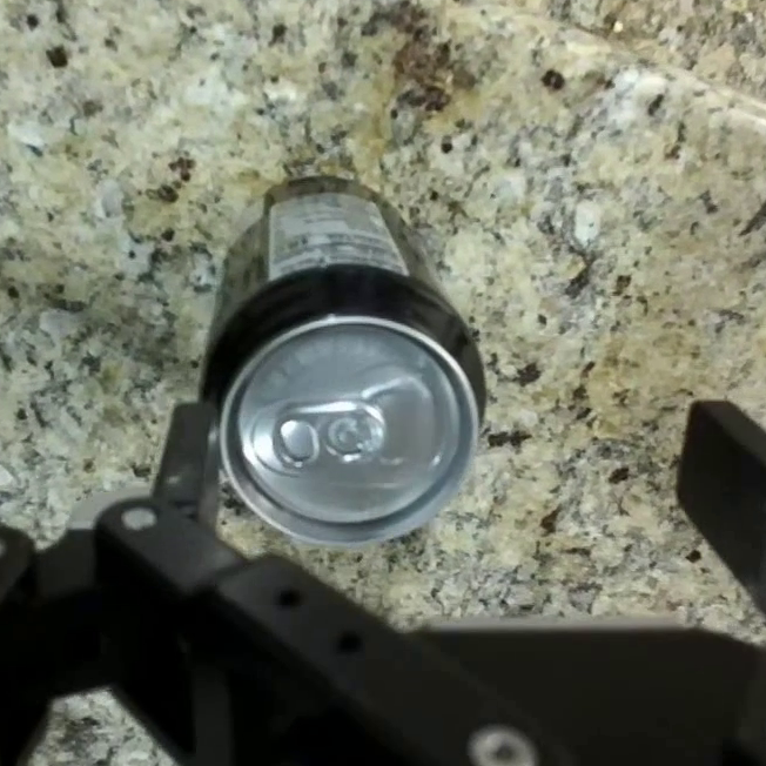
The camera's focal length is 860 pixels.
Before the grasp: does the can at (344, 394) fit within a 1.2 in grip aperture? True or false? False.
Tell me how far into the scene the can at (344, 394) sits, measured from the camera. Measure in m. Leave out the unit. 0.186
